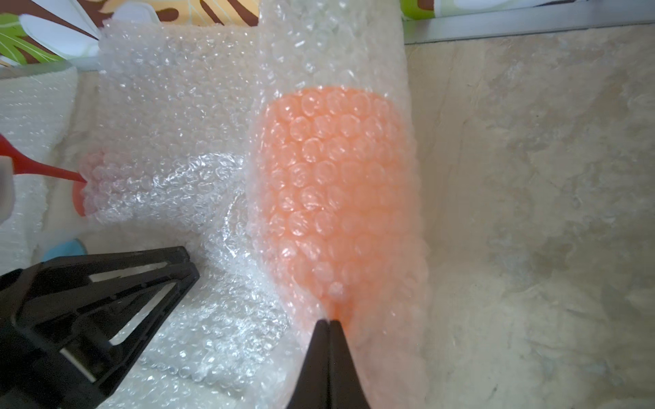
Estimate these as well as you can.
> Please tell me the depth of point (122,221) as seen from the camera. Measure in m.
Roughly 0.23 m
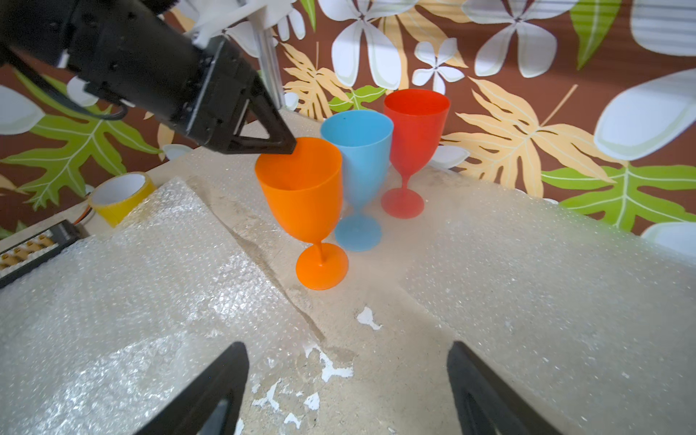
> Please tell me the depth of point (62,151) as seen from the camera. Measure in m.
Roughly 0.47 m
